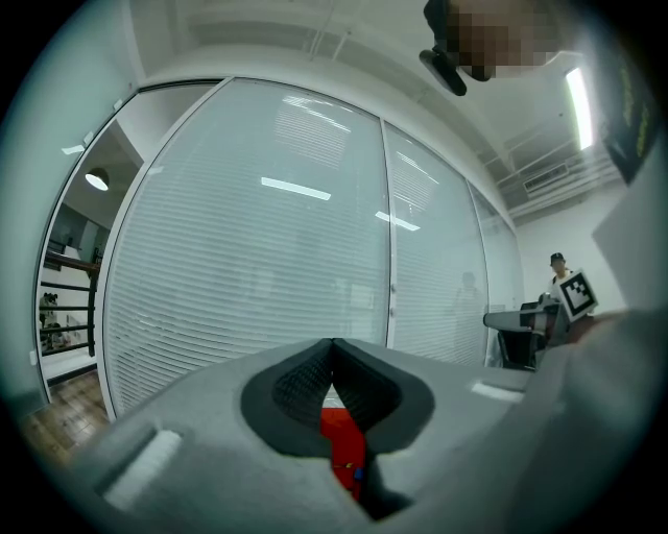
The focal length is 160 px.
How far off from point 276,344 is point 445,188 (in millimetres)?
1373

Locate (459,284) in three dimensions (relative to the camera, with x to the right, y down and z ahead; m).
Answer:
(0.761, 0.126, 0.798)

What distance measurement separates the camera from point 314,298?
502 millimetres

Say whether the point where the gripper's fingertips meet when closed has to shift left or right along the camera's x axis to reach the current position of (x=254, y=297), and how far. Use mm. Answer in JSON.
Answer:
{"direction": "left", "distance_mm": 249}

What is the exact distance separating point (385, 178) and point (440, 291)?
65.2cm

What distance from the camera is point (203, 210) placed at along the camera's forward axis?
0.42m

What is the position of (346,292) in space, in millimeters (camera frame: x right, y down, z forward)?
(42, 103, 544)

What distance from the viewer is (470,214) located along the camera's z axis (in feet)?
3.37

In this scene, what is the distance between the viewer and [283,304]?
1.523 feet

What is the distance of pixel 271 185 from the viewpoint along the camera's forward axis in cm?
51.4

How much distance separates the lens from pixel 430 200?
833 mm

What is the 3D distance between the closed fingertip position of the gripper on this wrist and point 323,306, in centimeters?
40.9

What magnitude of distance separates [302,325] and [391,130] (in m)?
1.30

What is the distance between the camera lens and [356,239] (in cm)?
59.7

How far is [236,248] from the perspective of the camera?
440 mm

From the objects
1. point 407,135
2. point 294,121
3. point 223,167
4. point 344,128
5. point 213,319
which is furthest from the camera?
point 407,135

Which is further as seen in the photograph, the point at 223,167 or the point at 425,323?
the point at 425,323

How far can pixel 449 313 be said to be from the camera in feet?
2.37

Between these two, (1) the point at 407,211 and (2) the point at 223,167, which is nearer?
(2) the point at 223,167

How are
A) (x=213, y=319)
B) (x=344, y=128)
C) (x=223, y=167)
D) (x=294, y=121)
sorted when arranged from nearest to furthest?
(x=213, y=319), (x=223, y=167), (x=294, y=121), (x=344, y=128)

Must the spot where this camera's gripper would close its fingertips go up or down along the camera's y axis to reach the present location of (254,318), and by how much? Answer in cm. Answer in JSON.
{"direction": "down", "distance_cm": 11.2}

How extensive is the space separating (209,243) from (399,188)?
0.87 metres

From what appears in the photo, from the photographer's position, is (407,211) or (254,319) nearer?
(254,319)

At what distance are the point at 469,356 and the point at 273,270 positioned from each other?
125.8cm

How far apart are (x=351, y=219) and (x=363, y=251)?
0.453 feet

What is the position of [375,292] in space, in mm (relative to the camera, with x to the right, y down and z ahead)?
(158, 112, 586)

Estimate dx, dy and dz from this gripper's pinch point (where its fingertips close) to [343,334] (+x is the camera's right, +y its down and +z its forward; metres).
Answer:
(0.026, 0.192, 0.403)
